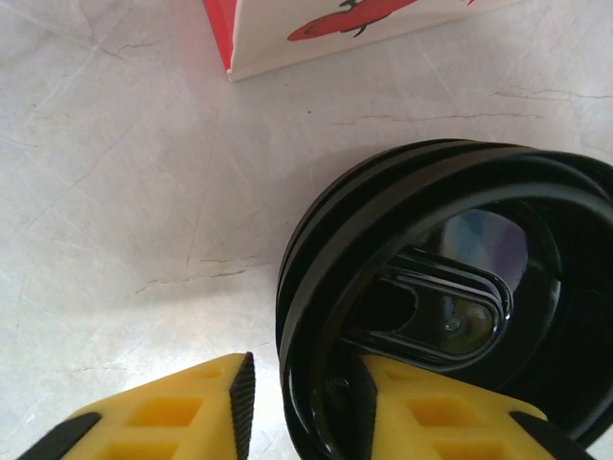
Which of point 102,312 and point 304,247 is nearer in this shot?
point 304,247

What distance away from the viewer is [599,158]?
0.439 feet

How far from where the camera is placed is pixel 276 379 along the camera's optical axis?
0.124 metres

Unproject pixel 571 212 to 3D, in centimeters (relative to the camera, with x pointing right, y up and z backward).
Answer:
(5.7, 0.4, -7.8)

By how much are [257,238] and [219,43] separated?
0.054 meters

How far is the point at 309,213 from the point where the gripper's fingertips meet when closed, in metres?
0.043

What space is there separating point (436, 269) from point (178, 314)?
0.244 ft

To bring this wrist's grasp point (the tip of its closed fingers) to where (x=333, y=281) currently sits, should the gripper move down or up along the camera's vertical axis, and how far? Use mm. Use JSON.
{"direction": "up", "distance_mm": 26}

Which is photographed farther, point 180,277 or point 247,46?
point 180,277

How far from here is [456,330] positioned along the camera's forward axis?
96 mm

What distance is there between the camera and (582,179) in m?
0.072

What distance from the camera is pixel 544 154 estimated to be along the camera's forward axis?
0.069 m

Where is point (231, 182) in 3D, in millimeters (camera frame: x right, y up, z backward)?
(-20, 14, -108)

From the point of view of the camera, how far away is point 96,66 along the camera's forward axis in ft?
0.313

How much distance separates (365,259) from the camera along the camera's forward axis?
0.068 meters

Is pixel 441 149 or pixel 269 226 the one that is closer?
pixel 441 149

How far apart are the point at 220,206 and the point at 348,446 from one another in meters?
0.071

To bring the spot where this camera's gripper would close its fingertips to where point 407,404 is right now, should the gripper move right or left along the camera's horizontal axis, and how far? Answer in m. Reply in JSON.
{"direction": "right", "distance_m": 0.019}

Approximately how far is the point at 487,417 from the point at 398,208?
38 mm

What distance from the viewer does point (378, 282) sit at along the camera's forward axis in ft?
0.292

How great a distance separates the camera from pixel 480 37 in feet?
0.380

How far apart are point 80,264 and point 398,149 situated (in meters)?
0.096

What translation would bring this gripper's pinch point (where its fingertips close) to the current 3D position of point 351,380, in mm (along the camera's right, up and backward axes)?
(12, -2, -1)

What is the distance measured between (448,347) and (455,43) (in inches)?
3.54

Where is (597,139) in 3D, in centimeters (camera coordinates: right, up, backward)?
(10.5, 3.3, -13.2)
